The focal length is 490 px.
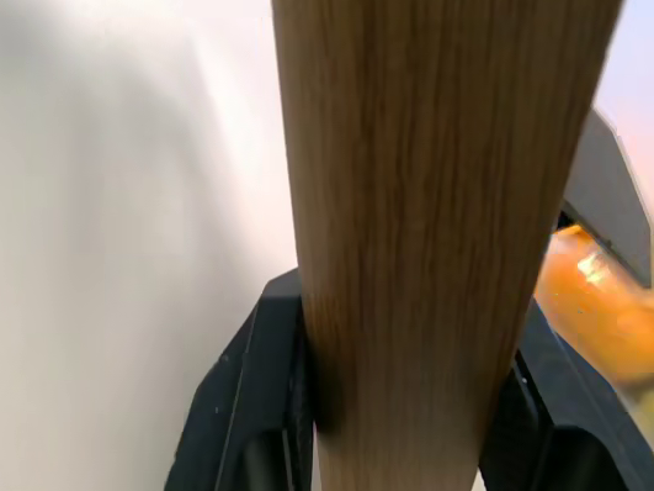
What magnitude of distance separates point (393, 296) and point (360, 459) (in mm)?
34

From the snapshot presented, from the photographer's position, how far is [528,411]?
0.200 feet

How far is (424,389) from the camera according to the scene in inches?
2.58

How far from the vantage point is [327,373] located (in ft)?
0.226

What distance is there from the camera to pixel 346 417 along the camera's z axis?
0.234 ft

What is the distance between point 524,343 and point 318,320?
0.095 feet

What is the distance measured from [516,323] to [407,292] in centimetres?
1.6

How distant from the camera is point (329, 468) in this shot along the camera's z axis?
8.4cm

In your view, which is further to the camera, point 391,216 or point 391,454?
point 391,454

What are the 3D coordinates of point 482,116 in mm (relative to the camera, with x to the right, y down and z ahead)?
(16, -13, 49)

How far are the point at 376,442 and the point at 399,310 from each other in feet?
0.085

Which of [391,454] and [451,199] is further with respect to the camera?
[391,454]

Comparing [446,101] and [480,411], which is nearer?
[446,101]

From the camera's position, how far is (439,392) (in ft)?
0.217

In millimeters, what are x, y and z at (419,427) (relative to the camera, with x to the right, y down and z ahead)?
(13, 26, 70)

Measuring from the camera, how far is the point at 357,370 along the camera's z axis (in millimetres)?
65

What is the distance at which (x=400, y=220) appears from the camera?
0.053 m

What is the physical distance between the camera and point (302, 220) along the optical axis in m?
0.060

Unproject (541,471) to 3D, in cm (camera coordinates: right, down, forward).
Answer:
(2.7, 2.8, 6.1)

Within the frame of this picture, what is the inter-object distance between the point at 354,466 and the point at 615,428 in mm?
39
